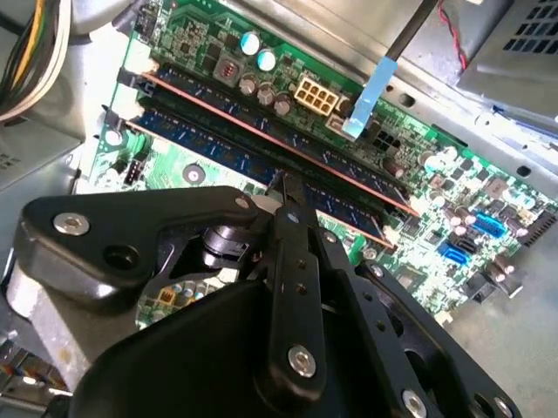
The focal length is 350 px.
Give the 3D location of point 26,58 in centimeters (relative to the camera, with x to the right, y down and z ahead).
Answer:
(-11.2, -6.7, 15.3)

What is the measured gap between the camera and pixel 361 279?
99 millimetres

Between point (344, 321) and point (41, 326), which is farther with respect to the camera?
point (344, 321)

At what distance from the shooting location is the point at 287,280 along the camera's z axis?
0.08 metres

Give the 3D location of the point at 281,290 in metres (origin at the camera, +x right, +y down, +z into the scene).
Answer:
(0.001, 0.019, 0.078)

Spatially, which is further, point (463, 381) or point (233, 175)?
point (233, 175)

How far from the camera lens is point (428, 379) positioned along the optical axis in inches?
3.49

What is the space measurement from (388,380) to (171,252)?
61 mm

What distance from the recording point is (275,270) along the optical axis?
85 millimetres

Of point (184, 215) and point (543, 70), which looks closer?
point (184, 215)

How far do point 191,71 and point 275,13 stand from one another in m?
0.05

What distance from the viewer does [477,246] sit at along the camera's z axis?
0.20m

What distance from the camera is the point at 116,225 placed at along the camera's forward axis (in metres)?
0.07

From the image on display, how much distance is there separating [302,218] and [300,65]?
7.8cm

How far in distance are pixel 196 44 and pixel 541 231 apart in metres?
0.21

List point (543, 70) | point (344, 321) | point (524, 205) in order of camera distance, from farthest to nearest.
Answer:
1. point (524, 205)
2. point (543, 70)
3. point (344, 321)

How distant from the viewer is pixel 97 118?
0.18 m

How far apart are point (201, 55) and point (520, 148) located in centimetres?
18.1

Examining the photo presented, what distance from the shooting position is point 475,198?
0.19 metres

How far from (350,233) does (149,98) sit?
0.425 ft

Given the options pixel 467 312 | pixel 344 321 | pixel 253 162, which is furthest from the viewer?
pixel 467 312

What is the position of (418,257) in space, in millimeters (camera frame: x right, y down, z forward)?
(86, 30, 212)

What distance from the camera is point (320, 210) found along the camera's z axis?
0.16 metres
